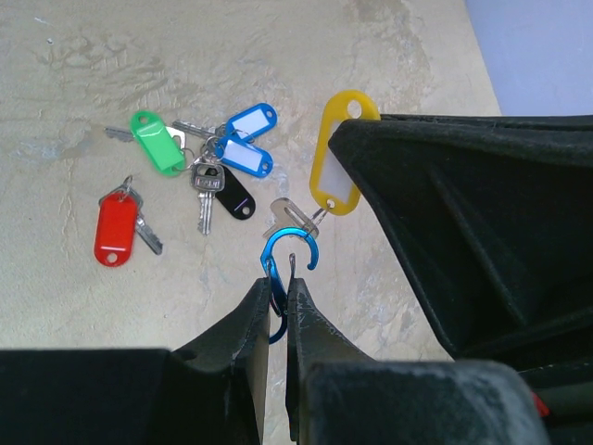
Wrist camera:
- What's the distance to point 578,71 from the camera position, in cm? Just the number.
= 41.4
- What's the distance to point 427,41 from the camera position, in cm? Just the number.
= 40.7
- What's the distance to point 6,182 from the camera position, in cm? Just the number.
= 21.1
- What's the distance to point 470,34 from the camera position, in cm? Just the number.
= 44.9
